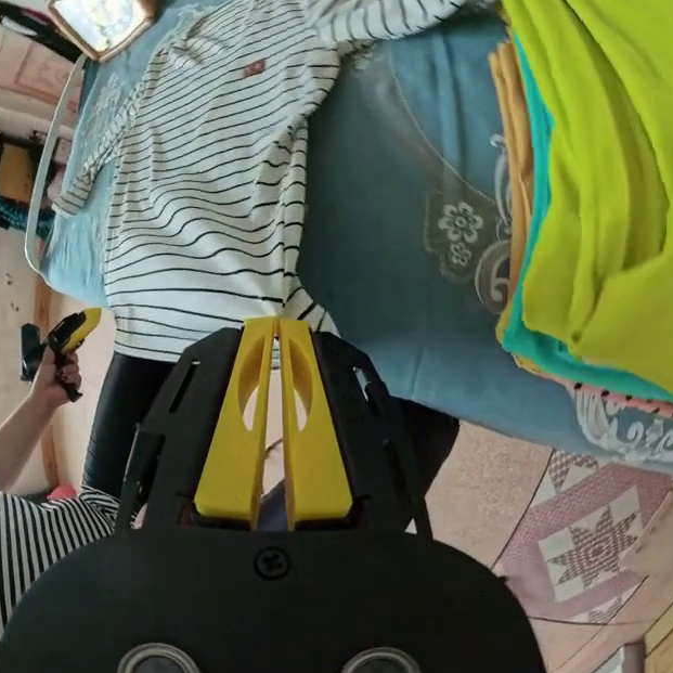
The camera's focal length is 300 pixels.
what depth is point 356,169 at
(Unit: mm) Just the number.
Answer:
321
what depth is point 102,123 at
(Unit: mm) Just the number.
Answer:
610
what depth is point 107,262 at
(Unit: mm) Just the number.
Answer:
525
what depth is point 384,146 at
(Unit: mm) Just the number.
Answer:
308
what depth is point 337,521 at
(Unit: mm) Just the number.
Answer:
62
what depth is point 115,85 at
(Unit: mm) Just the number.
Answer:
592
